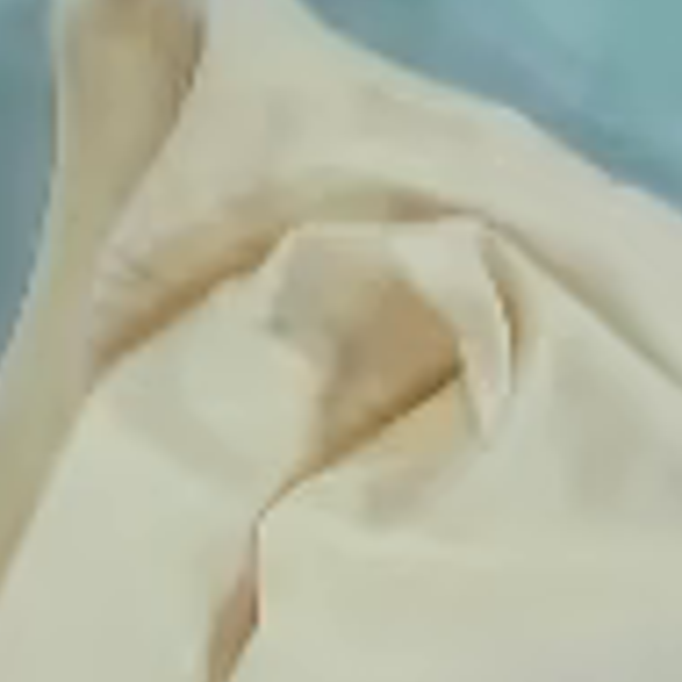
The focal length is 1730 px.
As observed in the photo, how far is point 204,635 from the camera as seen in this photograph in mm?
343

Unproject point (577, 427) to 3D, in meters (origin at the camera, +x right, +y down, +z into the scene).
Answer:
(0.052, 0.019, 0.376)

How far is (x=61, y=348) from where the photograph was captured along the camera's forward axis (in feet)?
1.050

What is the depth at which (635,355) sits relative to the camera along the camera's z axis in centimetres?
38.0

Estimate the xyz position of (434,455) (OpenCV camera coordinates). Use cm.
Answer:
(2.0, 2.4, 36.1)

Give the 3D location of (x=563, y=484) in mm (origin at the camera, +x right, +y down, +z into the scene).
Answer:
(49, 31, 378)

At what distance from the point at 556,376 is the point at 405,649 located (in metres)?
0.067

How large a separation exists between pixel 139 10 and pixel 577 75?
98mm

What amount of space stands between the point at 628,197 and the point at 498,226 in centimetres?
3.3

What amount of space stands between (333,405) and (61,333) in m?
0.059

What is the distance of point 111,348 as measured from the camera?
0.324 m

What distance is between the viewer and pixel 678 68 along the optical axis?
1.235 ft

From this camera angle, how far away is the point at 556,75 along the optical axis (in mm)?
362

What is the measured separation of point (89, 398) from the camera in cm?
32.4

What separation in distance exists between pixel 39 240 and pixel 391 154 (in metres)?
0.072

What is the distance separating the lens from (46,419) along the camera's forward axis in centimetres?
32.1

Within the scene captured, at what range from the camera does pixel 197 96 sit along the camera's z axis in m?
0.322

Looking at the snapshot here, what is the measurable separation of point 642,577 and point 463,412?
0.065 meters
